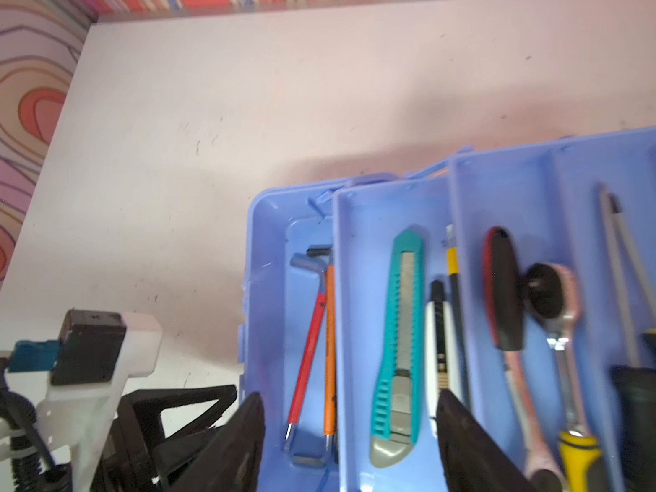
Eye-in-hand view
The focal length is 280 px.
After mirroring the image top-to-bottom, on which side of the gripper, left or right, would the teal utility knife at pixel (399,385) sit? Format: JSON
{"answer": "right"}
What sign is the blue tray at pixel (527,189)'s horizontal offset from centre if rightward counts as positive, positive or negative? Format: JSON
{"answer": "positive"}
